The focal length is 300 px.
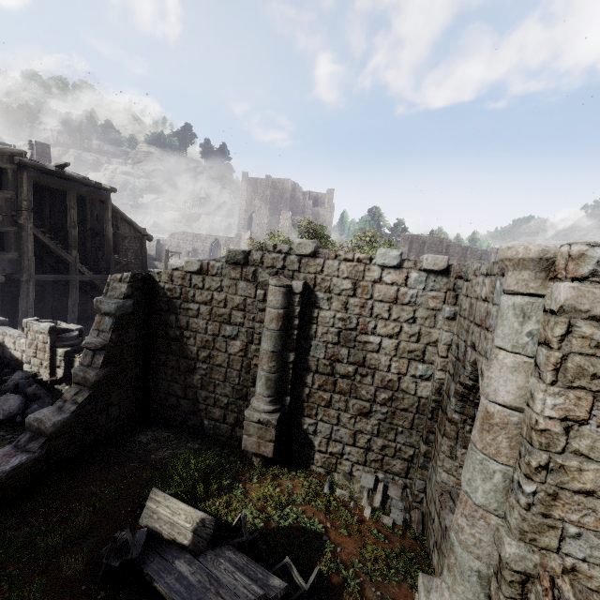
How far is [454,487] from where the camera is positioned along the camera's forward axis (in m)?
6.61

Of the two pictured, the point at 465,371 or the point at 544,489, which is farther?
the point at 465,371

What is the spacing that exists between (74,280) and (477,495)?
810 inches

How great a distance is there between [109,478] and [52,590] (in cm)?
274

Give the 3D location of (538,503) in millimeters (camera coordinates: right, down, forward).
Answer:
(2352, 2010, 2957)

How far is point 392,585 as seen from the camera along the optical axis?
597 cm

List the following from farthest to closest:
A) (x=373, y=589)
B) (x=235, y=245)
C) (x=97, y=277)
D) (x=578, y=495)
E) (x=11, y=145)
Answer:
(x=235, y=245) > (x=11, y=145) > (x=97, y=277) > (x=373, y=589) > (x=578, y=495)

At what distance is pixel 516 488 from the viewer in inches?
124

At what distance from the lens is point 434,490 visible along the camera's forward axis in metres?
7.00

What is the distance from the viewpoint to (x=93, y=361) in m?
8.66

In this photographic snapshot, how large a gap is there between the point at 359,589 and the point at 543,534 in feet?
14.5

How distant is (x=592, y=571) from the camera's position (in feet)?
9.46

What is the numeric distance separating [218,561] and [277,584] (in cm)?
128

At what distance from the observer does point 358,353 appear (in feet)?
27.6

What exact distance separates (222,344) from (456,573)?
755 cm

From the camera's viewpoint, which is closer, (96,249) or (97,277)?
(97,277)

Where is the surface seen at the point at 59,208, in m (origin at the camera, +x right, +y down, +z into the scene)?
(-14.44, -5.49, 18.02)

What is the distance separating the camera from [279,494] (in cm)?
790

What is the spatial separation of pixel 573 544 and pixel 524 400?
1353mm

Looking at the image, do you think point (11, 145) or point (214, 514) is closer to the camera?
point (214, 514)

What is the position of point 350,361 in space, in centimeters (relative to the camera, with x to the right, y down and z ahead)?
(142, 174, 848)

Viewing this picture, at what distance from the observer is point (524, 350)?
10.4 ft

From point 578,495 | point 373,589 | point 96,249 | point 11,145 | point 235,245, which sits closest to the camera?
point 578,495
